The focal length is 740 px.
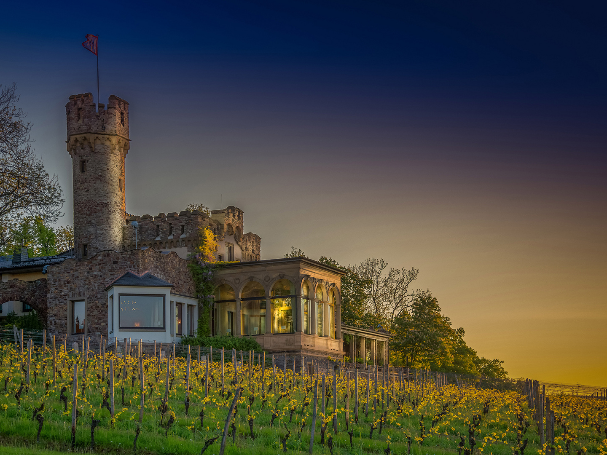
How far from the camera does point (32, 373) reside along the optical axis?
23392mm

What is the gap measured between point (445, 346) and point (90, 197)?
2415 centimetres

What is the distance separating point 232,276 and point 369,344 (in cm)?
1405

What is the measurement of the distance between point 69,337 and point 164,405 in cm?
1688

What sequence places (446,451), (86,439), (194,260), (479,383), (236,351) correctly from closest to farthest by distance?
(86,439)
(446,451)
(236,351)
(194,260)
(479,383)

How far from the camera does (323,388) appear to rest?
19.4 meters

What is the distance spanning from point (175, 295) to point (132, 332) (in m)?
3.10

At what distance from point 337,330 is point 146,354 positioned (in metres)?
12.6

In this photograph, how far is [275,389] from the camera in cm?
2494

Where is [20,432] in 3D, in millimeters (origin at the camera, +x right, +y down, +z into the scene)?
(-6329, 4569, 16434)

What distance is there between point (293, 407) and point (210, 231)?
21.6 metres

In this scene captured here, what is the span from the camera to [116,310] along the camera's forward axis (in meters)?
32.1

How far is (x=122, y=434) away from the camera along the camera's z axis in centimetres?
1684

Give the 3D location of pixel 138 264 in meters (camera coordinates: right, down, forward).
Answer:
(-7.48, 1.70, 33.45)

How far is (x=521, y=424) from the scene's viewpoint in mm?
22690

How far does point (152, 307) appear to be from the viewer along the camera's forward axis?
32.8 meters

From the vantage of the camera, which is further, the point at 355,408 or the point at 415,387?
the point at 415,387

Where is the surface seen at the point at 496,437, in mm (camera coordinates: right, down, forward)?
(5419, 5881, 20614)

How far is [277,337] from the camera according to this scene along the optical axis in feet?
113

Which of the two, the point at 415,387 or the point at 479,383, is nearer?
the point at 415,387

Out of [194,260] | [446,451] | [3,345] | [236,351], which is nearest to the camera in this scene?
[446,451]

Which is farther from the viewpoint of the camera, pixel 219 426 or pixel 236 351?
pixel 236 351

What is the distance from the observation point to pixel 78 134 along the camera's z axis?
138 feet
